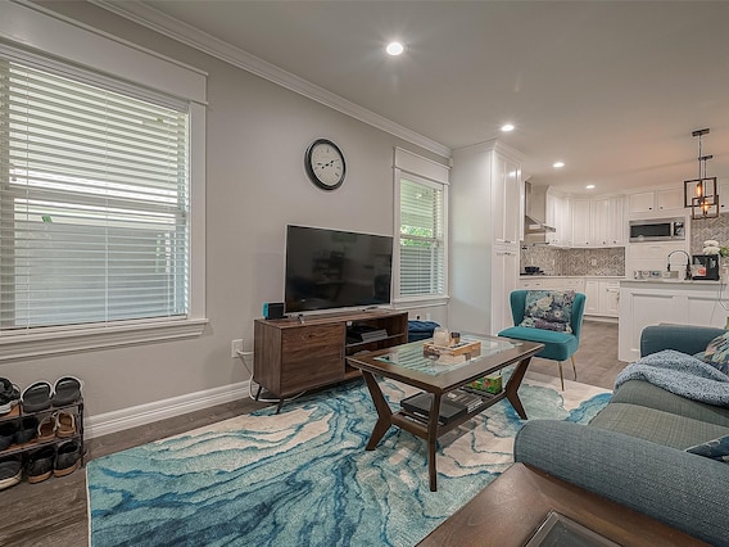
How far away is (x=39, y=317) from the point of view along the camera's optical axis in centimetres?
186

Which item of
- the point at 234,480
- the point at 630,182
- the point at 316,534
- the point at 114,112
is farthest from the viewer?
the point at 630,182

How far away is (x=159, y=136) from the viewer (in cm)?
228

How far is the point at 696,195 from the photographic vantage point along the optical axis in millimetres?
4009

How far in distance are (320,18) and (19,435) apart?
2850 mm

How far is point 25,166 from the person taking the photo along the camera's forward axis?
182 centimetres

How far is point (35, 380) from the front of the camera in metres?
1.84

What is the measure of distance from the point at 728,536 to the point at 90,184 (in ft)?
9.50

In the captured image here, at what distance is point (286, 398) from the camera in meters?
2.58

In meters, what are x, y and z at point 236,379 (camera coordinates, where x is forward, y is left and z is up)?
(2.60, 0.98, -0.81)

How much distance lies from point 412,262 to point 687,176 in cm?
530

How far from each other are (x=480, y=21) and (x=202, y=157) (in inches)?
81.7

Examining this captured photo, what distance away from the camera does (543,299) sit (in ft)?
11.1

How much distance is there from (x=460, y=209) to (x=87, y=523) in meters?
4.38

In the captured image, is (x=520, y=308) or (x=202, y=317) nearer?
(x=202, y=317)

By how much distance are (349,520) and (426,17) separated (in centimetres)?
279

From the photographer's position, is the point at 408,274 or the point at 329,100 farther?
the point at 408,274

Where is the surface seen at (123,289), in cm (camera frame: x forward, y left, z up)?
(213, 153, -10)

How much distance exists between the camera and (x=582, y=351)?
4.38 m

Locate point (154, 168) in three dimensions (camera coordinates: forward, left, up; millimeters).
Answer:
(2269, 1415, 706)

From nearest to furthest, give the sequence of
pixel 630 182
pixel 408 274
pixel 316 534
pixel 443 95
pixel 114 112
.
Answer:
pixel 316 534, pixel 114 112, pixel 443 95, pixel 408 274, pixel 630 182

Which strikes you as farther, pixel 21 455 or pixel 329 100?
pixel 329 100

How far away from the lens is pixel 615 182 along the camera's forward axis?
20.4ft
